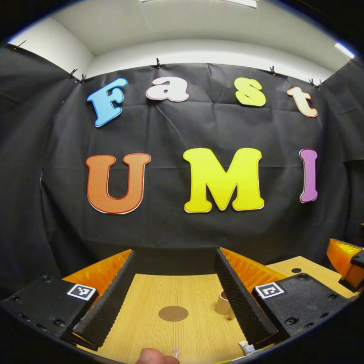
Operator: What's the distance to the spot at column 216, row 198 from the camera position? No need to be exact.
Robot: Roughly 566 mm.
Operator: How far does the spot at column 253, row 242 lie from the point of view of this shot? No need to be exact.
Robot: Roughly 558 mm.
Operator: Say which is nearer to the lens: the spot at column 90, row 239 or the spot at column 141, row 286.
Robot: The spot at column 141, row 286.
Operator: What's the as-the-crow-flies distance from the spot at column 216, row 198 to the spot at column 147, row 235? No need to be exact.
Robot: Roughly 296 mm.
